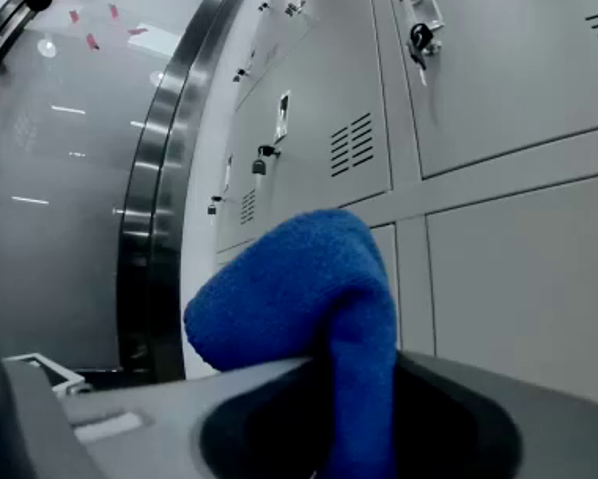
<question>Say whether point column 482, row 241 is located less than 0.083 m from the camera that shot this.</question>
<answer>No</answer>
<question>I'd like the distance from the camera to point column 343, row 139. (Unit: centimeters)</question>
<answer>Estimated at 26.8 cm.</answer>
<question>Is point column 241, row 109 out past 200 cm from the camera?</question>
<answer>No</answer>
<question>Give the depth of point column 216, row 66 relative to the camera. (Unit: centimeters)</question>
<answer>Around 75.8 cm.</answer>
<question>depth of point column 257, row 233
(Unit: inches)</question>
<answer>17.2 in from the camera.</answer>
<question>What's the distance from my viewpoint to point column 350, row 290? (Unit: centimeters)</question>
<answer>Estimated at 8.6 cm.</answer>
